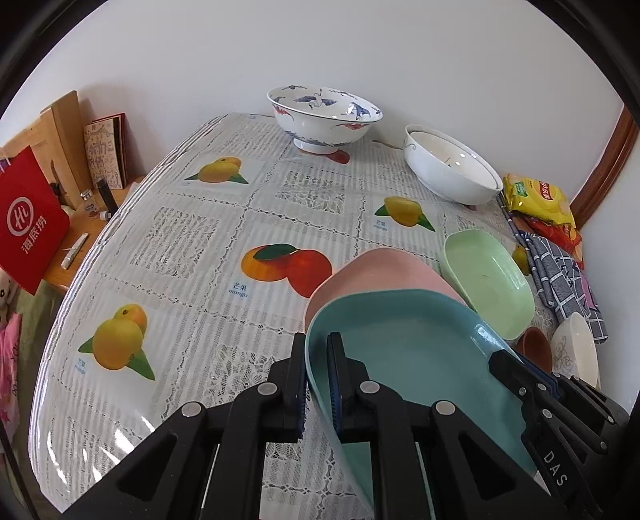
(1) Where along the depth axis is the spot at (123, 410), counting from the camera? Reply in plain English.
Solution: The distance from the camera to the spot at (123, 410) comes out to 4.9 inches.
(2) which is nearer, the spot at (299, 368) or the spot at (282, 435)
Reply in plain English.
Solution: Comparing how far the spot at (299, 368) and the spot at (282, 435) are from the camera, the nearer is the spot at (282, 435).
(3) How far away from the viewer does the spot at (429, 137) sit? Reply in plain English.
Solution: The distance from the camera to the spot at (429, 137) comes out to 14.9 inches.
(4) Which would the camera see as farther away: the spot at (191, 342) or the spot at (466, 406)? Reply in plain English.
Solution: Between the spot at (191, 342) and the spot at (466, 406), the greater distance from the camera belongs to the spot at (191, 342).
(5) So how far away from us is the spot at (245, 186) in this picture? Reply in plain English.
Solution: The distance from the camera to the spot at (245, 186) is 10.9 inches.
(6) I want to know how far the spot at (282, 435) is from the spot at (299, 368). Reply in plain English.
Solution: Between the spot at (282, 435) and the spot at (299, 368), the distance is 1.2 inches.
